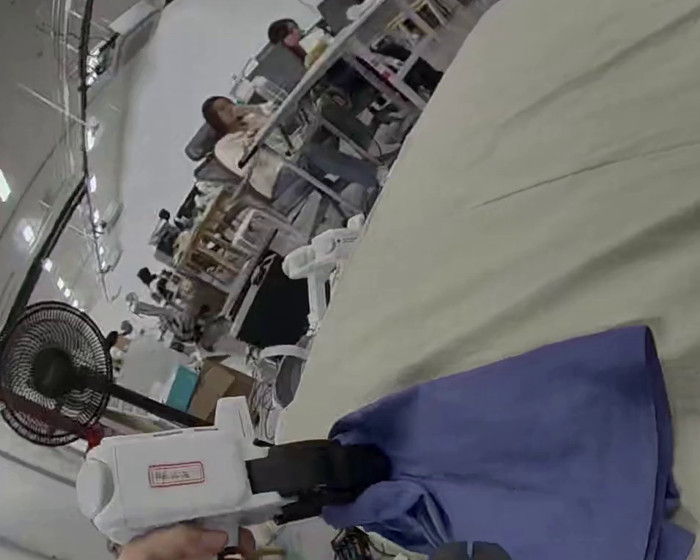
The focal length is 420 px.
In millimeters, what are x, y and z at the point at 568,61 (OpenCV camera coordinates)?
(310, -366, 550)

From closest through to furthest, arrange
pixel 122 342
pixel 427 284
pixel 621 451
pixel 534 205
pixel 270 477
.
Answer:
pixel 621 451 → pixel 270 477 → pixel 534 205 → pixel 427 284 → pixel 122 342

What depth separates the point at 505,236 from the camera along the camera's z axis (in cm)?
43.7

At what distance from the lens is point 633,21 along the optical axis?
0.476 meters

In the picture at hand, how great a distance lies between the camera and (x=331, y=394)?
0.596 meters

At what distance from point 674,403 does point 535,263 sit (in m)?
0.201

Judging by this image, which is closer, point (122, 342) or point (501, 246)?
point (501, 246)

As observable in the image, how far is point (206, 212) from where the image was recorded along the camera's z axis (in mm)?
3576

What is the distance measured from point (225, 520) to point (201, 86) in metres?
10.684

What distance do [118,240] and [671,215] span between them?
1096.8cm

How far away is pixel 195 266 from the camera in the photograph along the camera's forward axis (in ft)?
16.575

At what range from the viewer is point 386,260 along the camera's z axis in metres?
0.653

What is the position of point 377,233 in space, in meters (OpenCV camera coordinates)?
(0.046, -0.082, 0.742)

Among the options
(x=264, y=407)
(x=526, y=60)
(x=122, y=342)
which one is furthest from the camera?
(x=122, y=342)

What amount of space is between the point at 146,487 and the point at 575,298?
347mm

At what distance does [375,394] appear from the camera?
49.5 cm

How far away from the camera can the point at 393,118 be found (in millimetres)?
2819

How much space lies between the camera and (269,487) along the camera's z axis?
246mm

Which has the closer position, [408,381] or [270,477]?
[270,477]

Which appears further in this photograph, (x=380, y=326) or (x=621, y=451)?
(x=380, y=326)

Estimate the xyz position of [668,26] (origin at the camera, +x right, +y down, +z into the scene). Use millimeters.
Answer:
(393, -390, 401)

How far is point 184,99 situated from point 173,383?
8.791 metres

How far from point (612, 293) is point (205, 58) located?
10733 millimetres
